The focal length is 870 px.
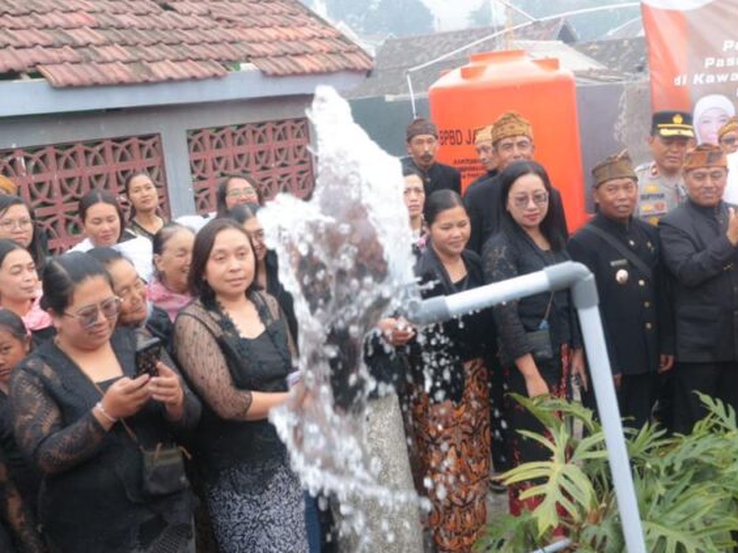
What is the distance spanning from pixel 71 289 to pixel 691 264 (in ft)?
8.80

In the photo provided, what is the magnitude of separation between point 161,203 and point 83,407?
4.76 meters

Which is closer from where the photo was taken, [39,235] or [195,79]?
[39,235]

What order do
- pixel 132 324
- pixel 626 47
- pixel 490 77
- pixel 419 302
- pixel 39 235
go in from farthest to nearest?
pixel 626 47 > pixel 490 77 > pixel 39 235 > pixel 132 324 > pixel 419 302

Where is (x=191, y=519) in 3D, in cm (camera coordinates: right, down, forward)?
(-59, 82, 295)

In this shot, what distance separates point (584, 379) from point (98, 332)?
2407 millimetres

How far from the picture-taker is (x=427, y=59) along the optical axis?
3089 cm

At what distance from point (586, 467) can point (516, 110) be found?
4389 millimetres

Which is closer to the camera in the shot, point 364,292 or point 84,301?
point 84,301

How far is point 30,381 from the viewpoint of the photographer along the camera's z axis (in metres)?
2.68

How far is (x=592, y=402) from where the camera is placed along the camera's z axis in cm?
438

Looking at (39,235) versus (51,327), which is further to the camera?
(39,235)

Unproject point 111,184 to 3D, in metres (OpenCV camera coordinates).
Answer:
(-1.99, -0.70, 6.99)

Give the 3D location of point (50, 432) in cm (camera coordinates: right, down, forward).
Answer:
(-94, 46, 263)

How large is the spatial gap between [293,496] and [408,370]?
0.79 m

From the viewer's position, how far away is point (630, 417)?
375 centimetres

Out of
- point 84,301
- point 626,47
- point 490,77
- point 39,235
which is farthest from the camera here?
point 626,47

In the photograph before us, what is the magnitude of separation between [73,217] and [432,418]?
12.9ft

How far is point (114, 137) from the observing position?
7.02m

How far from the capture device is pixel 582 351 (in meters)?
4.22

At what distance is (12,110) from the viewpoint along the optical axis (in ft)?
20.6

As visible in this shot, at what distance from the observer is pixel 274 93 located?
780 cm

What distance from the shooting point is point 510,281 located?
170 cm
